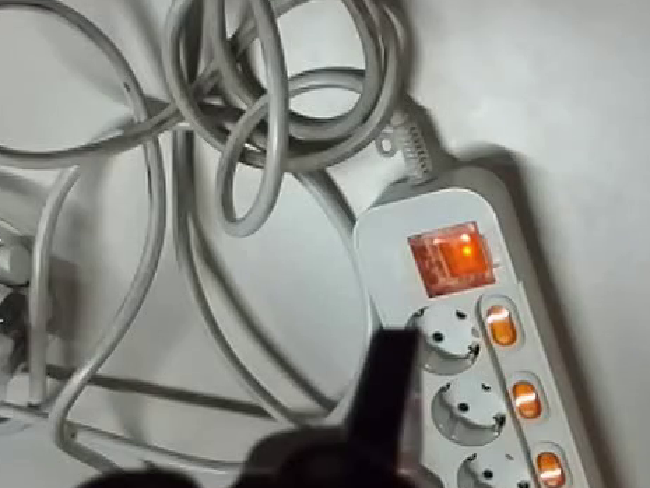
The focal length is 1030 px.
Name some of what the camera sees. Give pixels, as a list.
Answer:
- cord (224,90)

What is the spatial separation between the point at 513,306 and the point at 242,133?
0.509 feet

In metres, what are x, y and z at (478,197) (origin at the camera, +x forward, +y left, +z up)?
(0.474, -0.072, 0.022)

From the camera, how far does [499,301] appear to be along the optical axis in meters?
0.491

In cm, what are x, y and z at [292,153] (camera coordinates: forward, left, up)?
(51.7, 1.4, 4.5)

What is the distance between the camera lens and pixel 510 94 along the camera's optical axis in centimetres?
48.7

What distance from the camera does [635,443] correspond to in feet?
1.752

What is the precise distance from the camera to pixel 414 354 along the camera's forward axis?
14.9 centimetres

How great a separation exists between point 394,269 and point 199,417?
181mm

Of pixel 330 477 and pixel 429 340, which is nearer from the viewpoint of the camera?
pixel 330 477

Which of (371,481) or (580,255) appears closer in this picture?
(371,481)

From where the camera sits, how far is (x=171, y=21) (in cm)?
50.3

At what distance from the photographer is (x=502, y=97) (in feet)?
1.604

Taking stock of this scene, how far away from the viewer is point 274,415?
0.589m

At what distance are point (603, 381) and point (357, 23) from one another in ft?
0.734

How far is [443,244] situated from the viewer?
488 millimetres

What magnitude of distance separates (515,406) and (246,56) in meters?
0.218

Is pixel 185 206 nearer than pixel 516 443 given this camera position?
No
